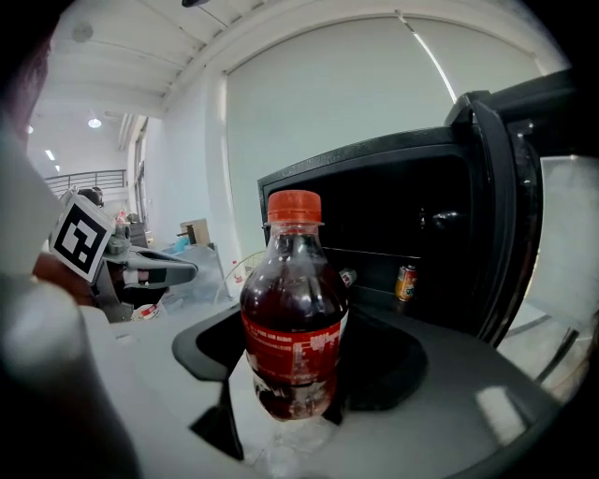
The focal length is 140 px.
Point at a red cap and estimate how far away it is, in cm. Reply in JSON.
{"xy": [290, 205], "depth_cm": 6.7}
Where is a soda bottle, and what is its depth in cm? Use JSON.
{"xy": [294, 298], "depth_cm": 5.6}
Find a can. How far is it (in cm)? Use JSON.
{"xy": [406, 278], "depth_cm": 34.0}
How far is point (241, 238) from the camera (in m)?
1.216
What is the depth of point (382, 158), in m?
0.149
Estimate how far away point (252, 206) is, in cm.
108.6
